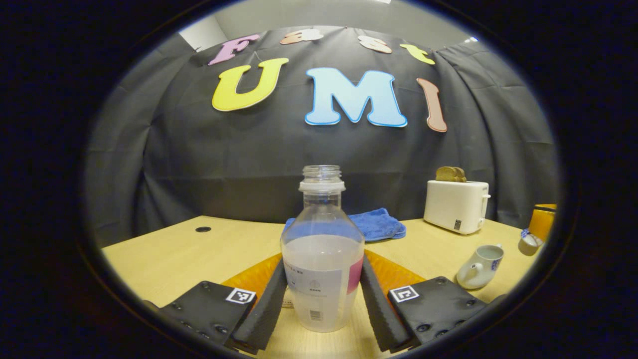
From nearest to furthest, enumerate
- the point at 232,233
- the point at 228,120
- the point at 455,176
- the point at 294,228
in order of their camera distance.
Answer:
the point at 294,228 < the point at 455,176 < the point at 232,233 < the point at 228,120

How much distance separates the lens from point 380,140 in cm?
50.5

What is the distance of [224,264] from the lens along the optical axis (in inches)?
9.87

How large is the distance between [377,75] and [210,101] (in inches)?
28.79

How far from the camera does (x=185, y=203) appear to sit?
0.52m

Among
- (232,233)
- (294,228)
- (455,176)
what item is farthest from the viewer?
(232,233)

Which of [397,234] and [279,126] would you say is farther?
[279,126]

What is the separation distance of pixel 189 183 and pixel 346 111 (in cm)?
70.6

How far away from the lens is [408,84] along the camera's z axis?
496 mm

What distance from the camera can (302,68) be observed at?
1.622 feet

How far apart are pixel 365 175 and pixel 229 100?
0.63 meters

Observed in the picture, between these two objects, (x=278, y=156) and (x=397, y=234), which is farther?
(x=278, y=156)

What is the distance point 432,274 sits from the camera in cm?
18.3

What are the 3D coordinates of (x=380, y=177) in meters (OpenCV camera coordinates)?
(0.207, -0.021, 0.511)

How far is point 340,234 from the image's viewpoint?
3.99 inches

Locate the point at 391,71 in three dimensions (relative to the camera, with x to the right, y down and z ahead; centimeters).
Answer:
(32.6, -57.1, 49.4)

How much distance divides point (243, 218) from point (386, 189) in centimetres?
52.8

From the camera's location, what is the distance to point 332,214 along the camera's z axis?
11.0 centimetres

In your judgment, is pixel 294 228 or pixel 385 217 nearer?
pixel 294 228

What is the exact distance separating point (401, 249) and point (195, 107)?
0.97 m

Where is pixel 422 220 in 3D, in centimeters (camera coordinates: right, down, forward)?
(38.4, 15.9, 48.3)

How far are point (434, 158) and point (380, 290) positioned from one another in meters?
0.64

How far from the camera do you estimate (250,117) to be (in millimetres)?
499
